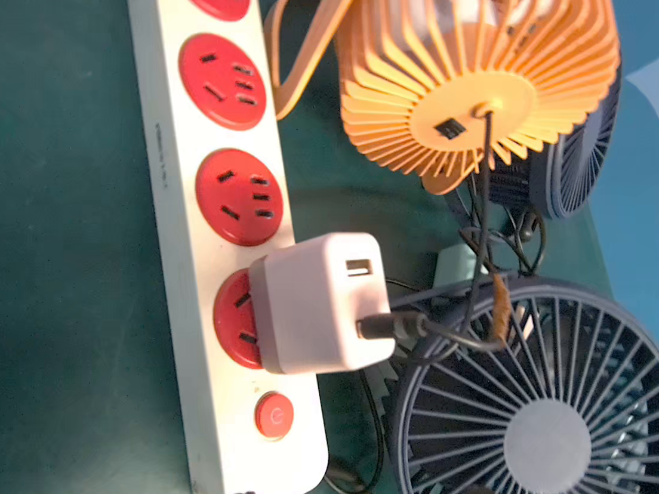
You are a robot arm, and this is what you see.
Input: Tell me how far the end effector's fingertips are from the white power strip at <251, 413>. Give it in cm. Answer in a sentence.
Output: The separation between the fingertips and the white power strip at <251, 413> measures 5.8 cm.
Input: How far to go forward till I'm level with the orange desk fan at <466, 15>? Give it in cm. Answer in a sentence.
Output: Measured along the approach axis, the fingertips are short of the orange desk fan at <466, 15> by 10.6 cm.
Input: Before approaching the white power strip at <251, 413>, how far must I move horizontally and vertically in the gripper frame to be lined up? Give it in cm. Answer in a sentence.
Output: The alignment correction needed for the white power strip at <251, 413> in the gripper's frame is 3.9 cm left and 2.1 cm down.
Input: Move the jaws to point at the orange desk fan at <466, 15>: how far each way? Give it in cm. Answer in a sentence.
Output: In the wrist camera view, aligning the jaws with the orange desk fan at <466, 15> takes a move of 3.8 cm right and 9.4 cm up.
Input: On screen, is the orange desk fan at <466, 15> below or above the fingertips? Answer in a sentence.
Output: The orange desk fan at <466, 15> appears above the fingertips in the frame.
